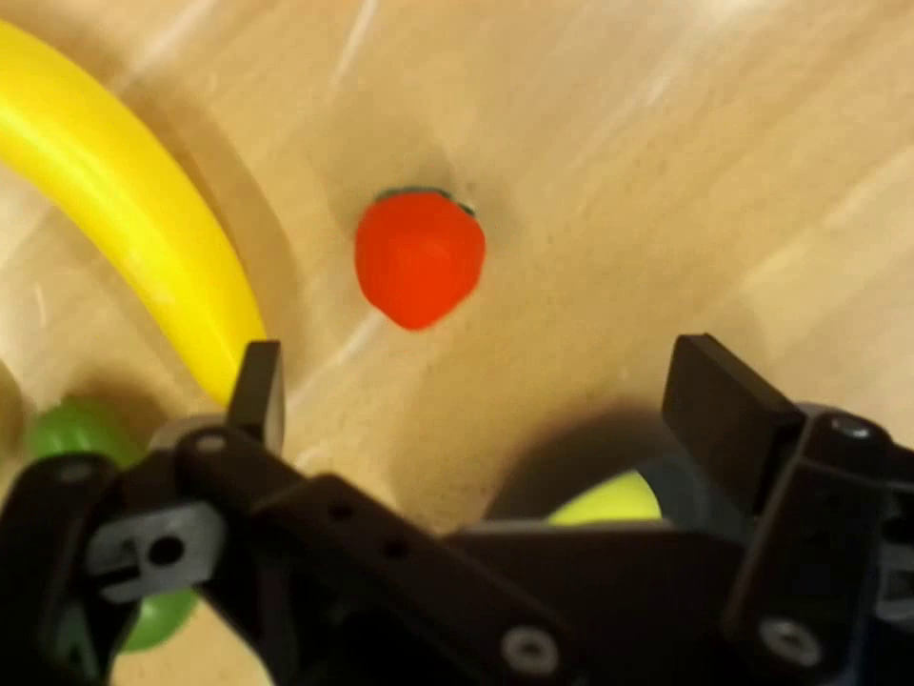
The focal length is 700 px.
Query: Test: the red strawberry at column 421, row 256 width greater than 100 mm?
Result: no
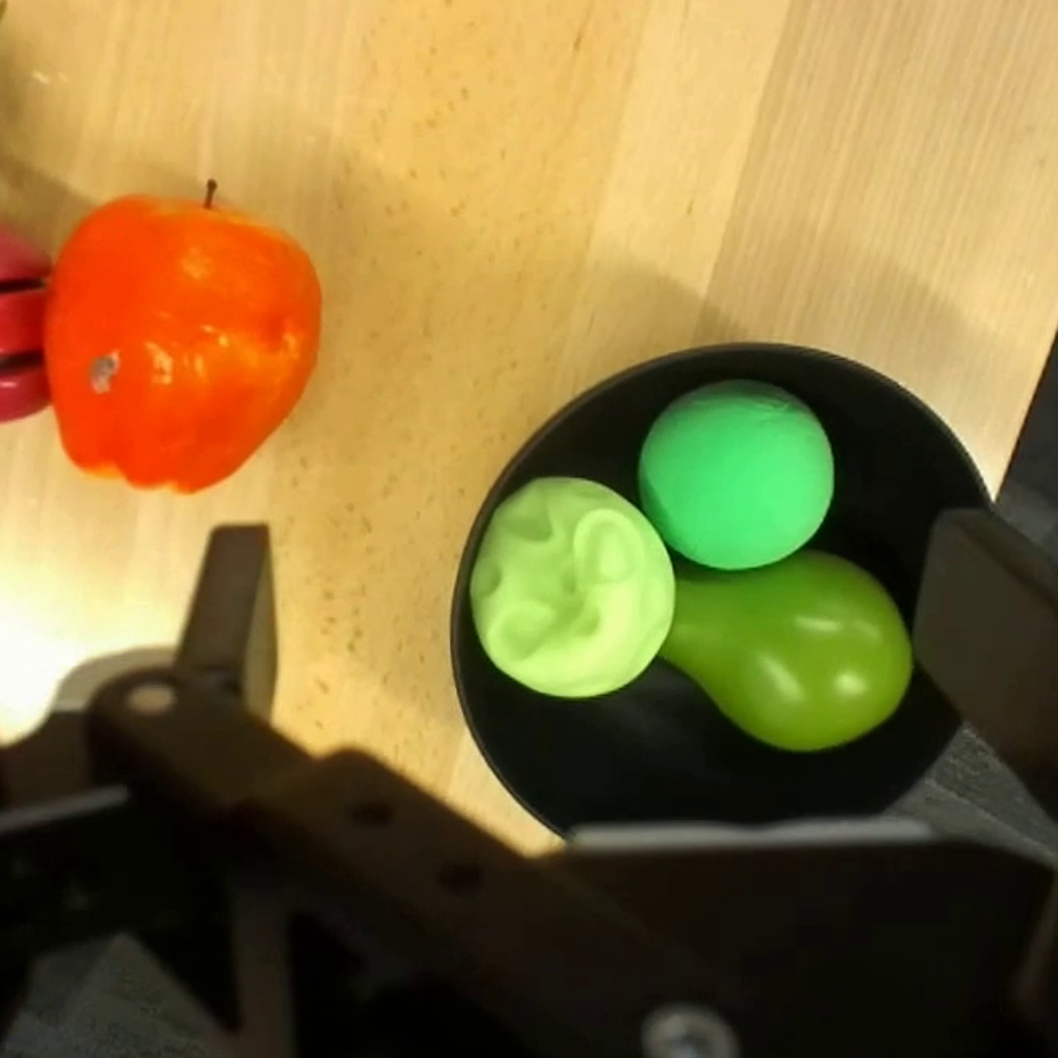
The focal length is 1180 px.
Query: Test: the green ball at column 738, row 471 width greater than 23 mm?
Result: yes
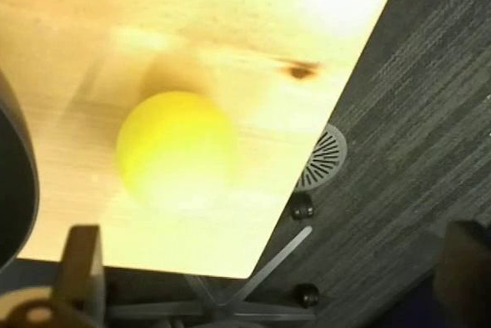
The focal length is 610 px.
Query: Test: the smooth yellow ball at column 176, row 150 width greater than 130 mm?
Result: no
